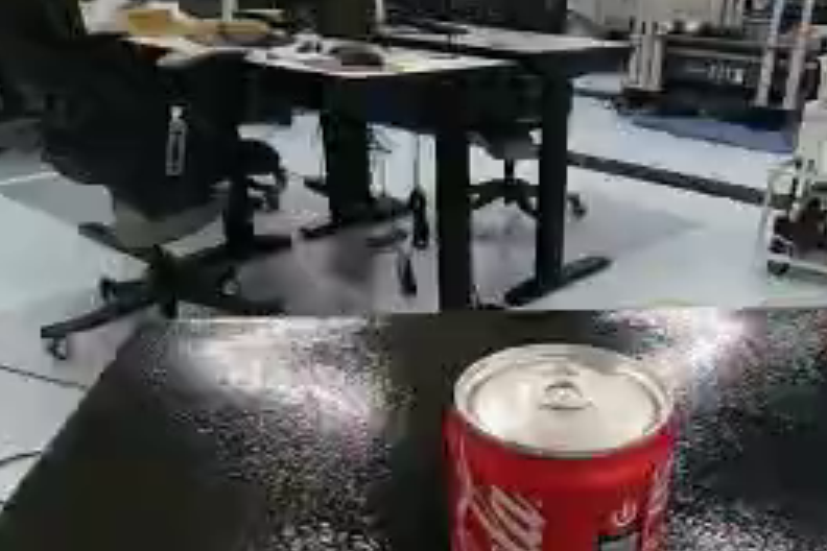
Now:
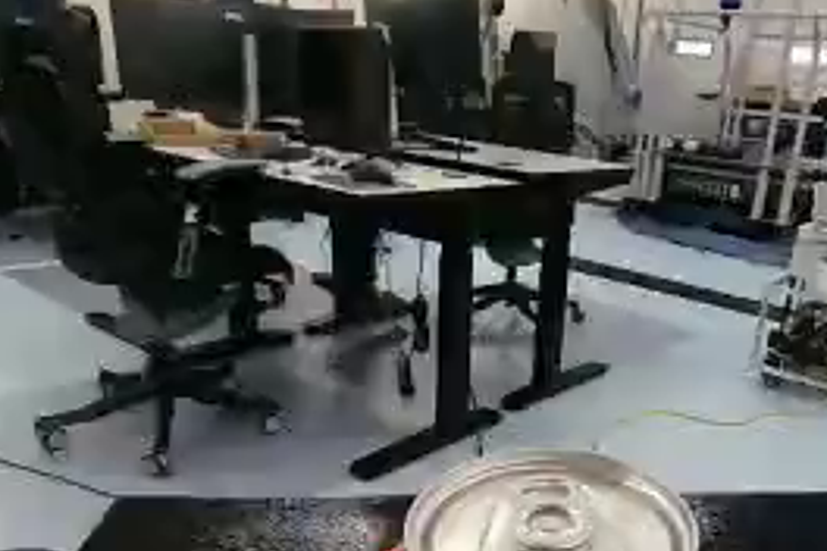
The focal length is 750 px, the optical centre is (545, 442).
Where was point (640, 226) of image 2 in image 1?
[641, 118]
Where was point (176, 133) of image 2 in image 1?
[153, 23]
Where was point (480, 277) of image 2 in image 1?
[477, 173]
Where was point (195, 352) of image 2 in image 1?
[193, 259]
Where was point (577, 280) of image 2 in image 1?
[577, 174]
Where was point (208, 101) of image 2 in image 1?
out of view
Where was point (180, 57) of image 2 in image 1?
out of view
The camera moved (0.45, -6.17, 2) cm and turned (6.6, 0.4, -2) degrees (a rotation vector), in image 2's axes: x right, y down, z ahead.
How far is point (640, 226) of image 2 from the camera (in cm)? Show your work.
Match in image 1: (641, 118)
Lens distortion: small
With the camera's turn undone = (641, 118) rotated by (-6.6, -0.4, 2) degrees = (641, 220)
Shift in y = 220 − 226 = -6 px, too small to triangulate
Estimated depth ≈ 587.8 cm
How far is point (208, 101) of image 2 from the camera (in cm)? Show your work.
Match in image 1: out of view, so can't triangulate
Estimated depth ≈ 252.9 cm
